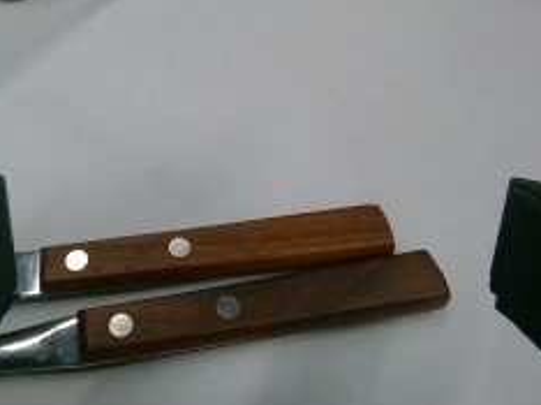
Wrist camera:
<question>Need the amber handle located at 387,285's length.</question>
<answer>10 cm</answer>
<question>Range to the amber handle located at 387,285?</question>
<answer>13 cm</answer>
